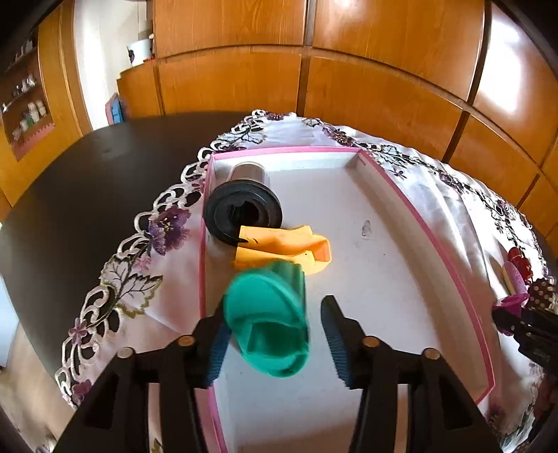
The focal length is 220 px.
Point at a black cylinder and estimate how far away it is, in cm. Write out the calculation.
Position in the image: (244, 209)
Edge pixels: (203, 219), (271, 190)
Size in pixels = sqrt((271 - 203)**2 + (219 - 190)**2) = 74 px
Real size ~ 5.5 cm
Distance = focal length * real size / size in pixels = 220 * 5.5 / 74 = 16.4 cm
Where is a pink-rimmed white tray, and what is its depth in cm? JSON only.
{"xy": [432, 240], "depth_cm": 15.5}
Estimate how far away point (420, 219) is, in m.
0.17
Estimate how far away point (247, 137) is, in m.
0.31
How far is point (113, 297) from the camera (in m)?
0.14
